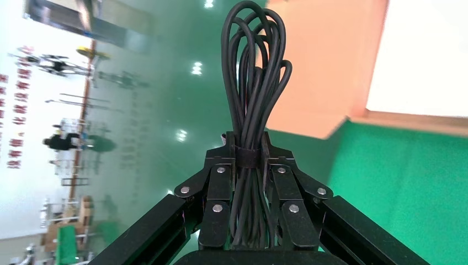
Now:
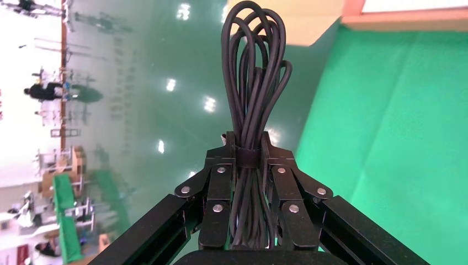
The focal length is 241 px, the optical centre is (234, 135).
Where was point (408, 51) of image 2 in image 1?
[411, 147]
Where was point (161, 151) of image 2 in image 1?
hidden
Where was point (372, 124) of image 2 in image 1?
[386, 208]
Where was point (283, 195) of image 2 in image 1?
on the gripper
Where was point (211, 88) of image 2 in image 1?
hidden
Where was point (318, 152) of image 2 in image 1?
hidden
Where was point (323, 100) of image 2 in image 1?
[338, 181]
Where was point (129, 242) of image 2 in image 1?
on the gripper
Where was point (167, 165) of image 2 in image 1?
hidden
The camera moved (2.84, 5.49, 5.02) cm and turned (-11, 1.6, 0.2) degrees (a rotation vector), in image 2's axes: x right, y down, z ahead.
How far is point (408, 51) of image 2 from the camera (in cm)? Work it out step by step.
In image 1: (411, 147)
Lens distortion: small
Corrected for the turn = (411, 147) rotated by (11, -1.6, -0.2) degrees = (402, 100)
Parallax in y = 100 − 51 = 49 px
Pixels from centre = 100 − 135 = -35 px
Depth = (focal length × move down − pixels from centre × move ahead) ÷ parallax = (241 × 5.49 − (-35) × 5.02) ÷ 49 = (1323.09 − (-175.7)) ÷ 49 = 1498.79 ÷ 49 = 30.6 cm
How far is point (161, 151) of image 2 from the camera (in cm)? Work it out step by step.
In image 1: hidden, so can't triangulate
Depth ≈ 84.2 cm
